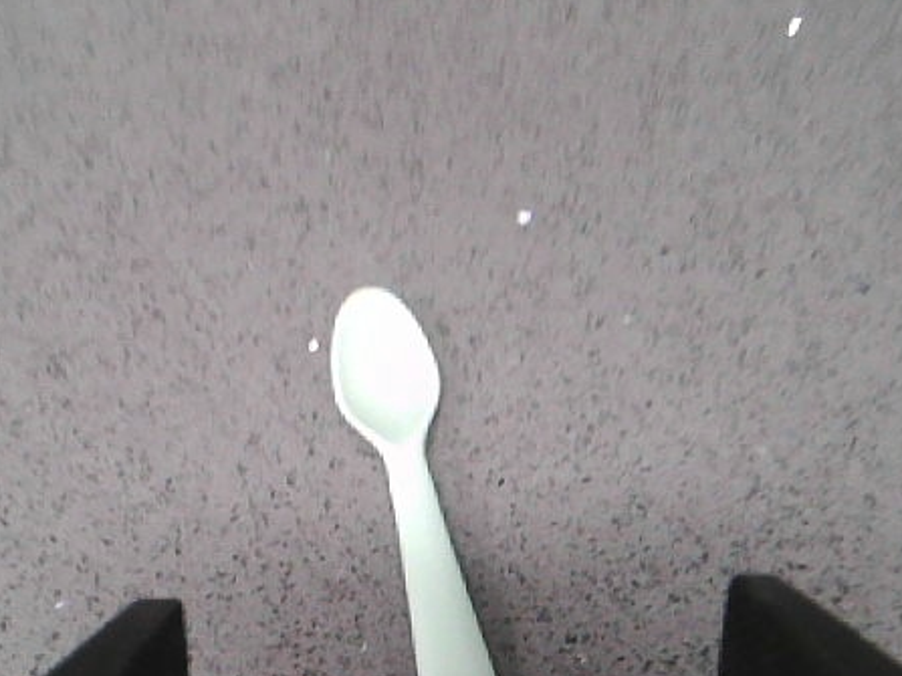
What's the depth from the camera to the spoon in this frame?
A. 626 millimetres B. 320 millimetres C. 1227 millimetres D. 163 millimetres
B
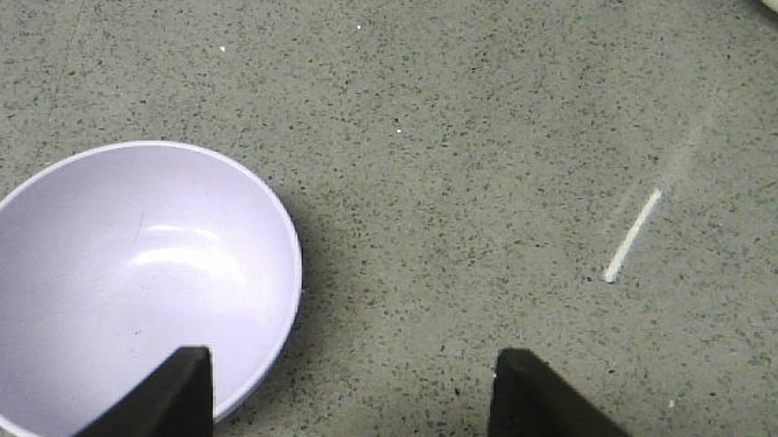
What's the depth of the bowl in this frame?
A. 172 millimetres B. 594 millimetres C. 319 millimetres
C
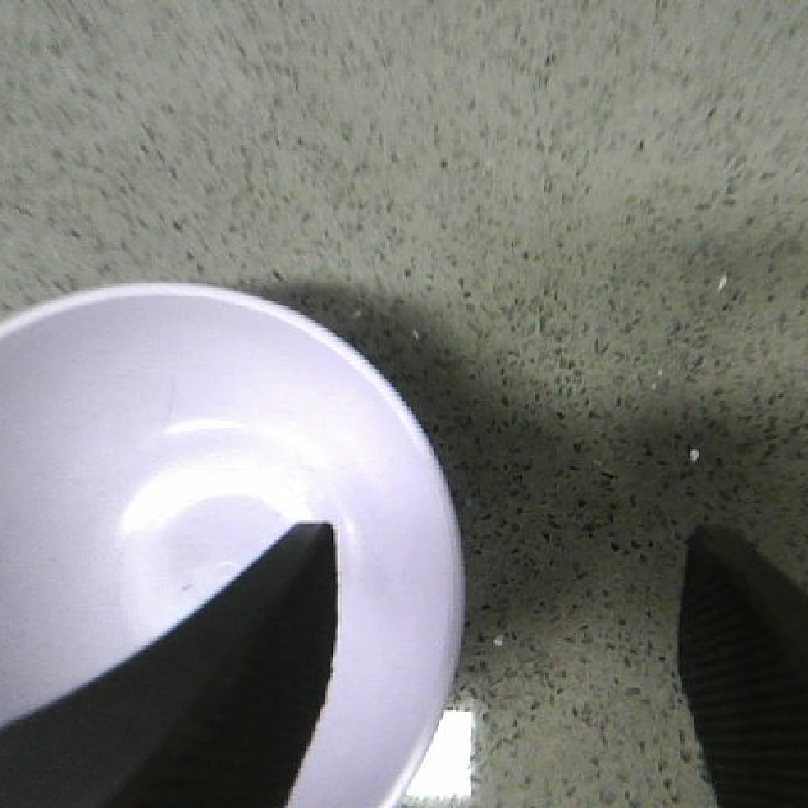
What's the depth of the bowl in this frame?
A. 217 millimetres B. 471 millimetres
A
